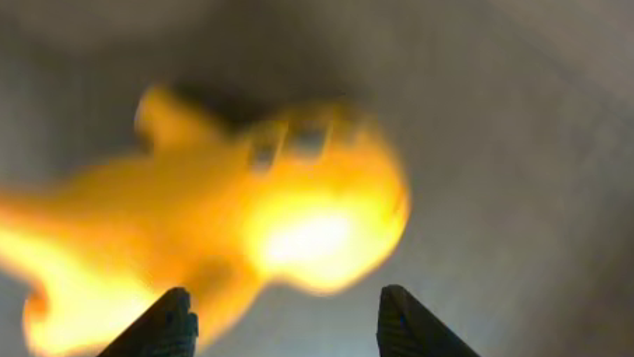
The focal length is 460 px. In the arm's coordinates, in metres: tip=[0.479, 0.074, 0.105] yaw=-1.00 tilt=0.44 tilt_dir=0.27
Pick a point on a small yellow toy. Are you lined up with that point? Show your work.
Small yellow toy: at (234, 212)
Spot straight below the gripper: (261, 239)
Offset right in the image: about -0.009 m
Offset up in the image: about 0.010 m
Image right, in the arm's axes = (cos(yaw), sin(yaw)) = (cos(-1.00), sin(-1.00)) = (0.540, -0.841)
Image up, in the arm's axes = (-sin(yaw), cos(yaw)) = (0.841, 0.540)
Move = offset right * image right + offset up * image up = -0.009 * (0.540, -0.841) + 0.010 * (0.841, 0.540) = (0.004, 0.013) m
Target = tip + move = (0.479, 0.074) + (0.004, 0.013) = (0.483, 0.087) m
Length of the move = sqrt(0.004^2 + 0.013^2) = 0.014 m
Lined up (within 0.02 m)? 0.014 < 0.02, so yes
